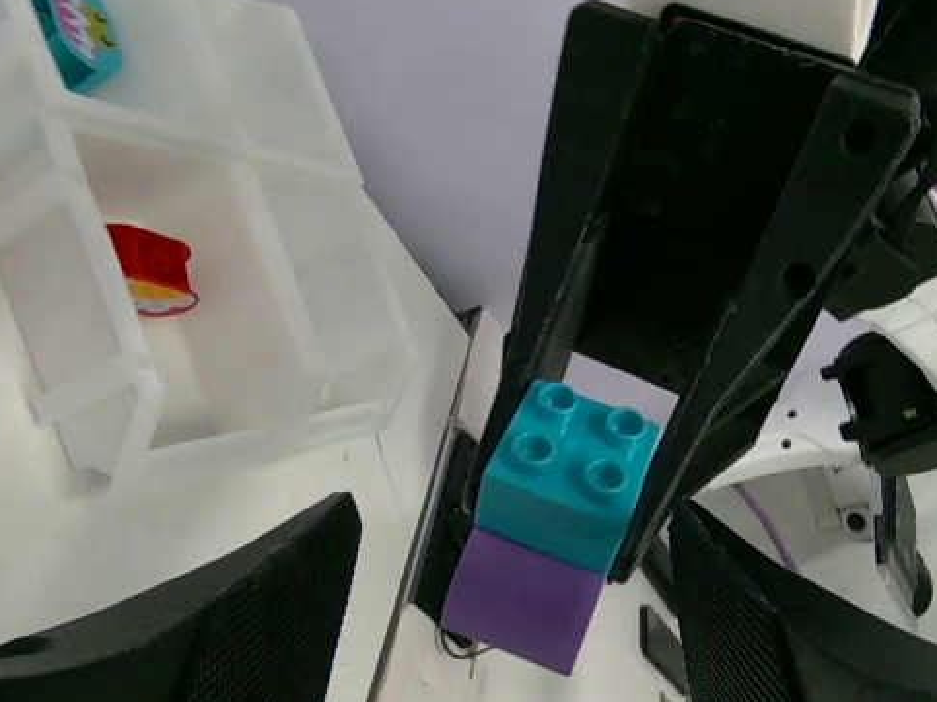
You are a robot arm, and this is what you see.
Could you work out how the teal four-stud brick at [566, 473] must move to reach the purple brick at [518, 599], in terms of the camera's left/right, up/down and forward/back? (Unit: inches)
left: 0.4, then down: 1.1, then forward: 0.2
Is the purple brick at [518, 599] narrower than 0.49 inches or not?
No
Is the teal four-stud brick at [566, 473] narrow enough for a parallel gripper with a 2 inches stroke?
Yes
